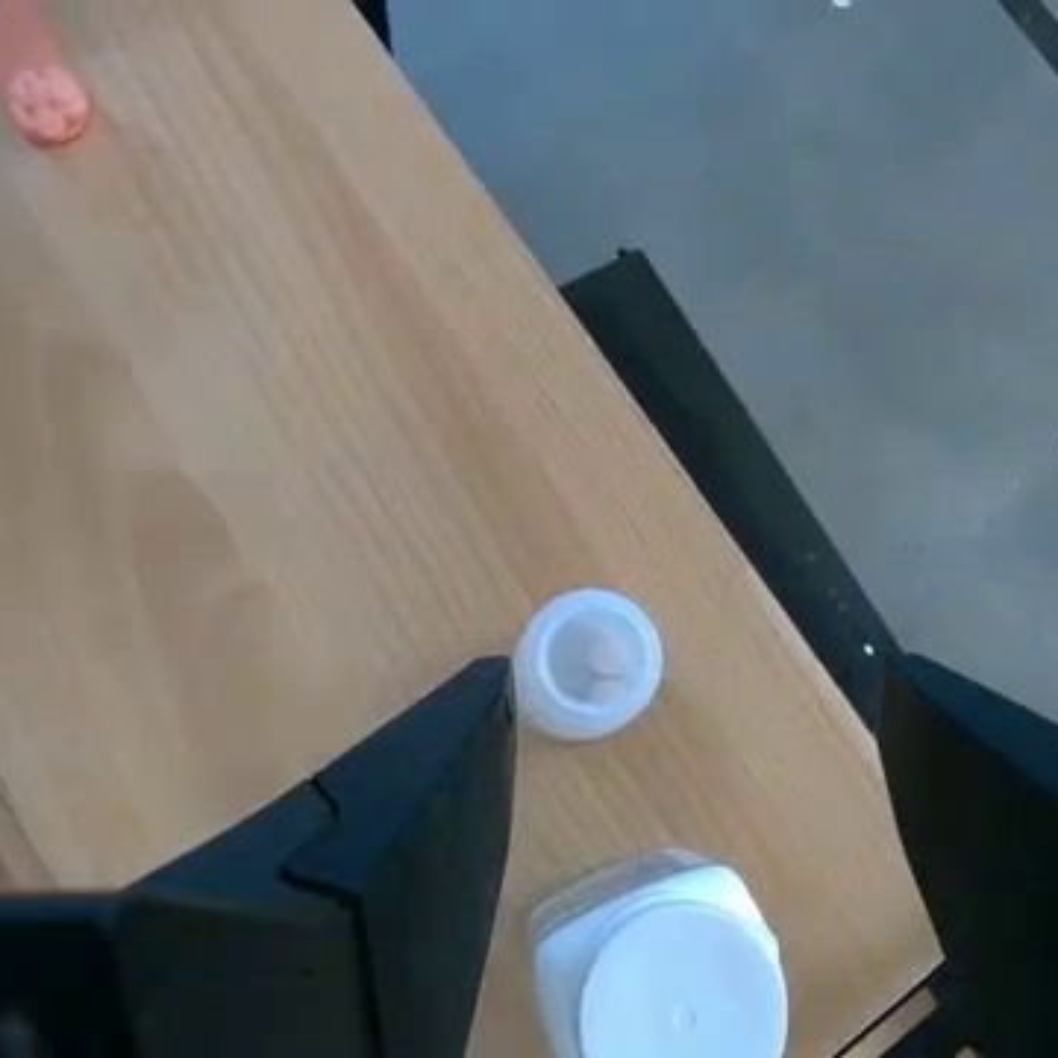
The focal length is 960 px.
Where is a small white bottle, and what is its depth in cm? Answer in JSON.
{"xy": [656, 971], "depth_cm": 17.4}
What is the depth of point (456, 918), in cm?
8.0
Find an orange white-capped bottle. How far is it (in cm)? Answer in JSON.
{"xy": [45, 104], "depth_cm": 27.8}
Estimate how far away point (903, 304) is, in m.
1.458
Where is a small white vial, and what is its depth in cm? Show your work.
Location: (586, 662)
Edges: (587, 589), (587, 739)
Size in pixels = 739 - 589 = 150 px
Real size ≈ 3.3 cm
Depth = focal length × real size / size in pixels = 960 × 3.3 / 150 = 21.1 cm
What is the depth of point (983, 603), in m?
1.368
